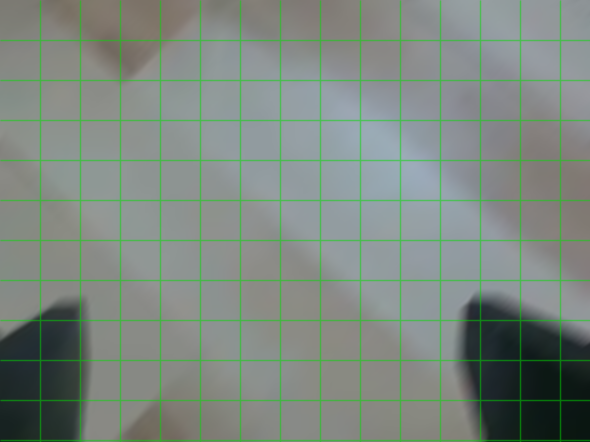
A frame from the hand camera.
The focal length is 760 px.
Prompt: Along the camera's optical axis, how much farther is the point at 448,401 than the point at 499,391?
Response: About 122 mm further away.

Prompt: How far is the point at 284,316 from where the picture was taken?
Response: That's 229 mm.

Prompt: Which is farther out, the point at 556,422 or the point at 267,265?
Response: The point at 267,265 is more distant.

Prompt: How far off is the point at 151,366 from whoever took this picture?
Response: Around 229 mm.

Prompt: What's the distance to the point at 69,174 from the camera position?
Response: The point at 69,174 sits about 243 mm away.

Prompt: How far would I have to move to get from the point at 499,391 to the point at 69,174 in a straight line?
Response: The distance is about 179 mm.

